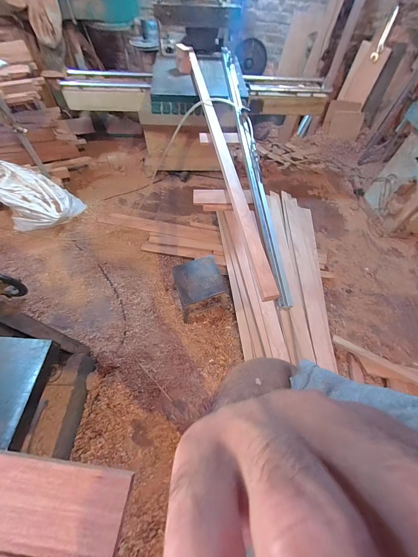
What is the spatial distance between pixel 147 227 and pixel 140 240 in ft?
0.452

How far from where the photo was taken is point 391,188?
1916 millimetres

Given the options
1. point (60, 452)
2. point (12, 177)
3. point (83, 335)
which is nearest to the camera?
point (60, 452)

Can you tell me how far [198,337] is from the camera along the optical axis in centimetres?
148.8

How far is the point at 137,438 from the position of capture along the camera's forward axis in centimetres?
119.3

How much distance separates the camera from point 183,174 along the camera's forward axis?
90.76 inches

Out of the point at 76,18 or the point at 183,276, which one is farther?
the point at 76,18

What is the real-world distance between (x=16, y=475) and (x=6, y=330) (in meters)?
0.687

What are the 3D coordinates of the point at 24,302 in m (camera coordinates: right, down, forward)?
(-1.265, 0.162, 1.560)

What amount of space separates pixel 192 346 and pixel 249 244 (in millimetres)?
917

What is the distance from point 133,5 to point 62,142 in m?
1.197

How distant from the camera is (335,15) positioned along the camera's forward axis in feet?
5.926

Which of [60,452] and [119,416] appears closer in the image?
[60,452]

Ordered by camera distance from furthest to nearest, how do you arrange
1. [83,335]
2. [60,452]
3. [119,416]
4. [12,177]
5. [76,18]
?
[76,18] → [12,177] → [83,335] → [119,416] → [60,452]

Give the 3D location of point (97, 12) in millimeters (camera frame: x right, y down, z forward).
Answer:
(-879, -2094, 1793)

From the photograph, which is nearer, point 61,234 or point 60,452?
point 60,452

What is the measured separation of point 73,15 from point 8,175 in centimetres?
139.5

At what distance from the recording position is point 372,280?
1.863m

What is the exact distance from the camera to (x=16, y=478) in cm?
35.7

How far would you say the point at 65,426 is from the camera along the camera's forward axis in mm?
1083

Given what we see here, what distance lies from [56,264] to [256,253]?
5.512 feet

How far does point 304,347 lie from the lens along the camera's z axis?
4.574 ft

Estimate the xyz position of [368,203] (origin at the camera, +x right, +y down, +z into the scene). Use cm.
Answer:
(154.5, -73.0, 220.1)
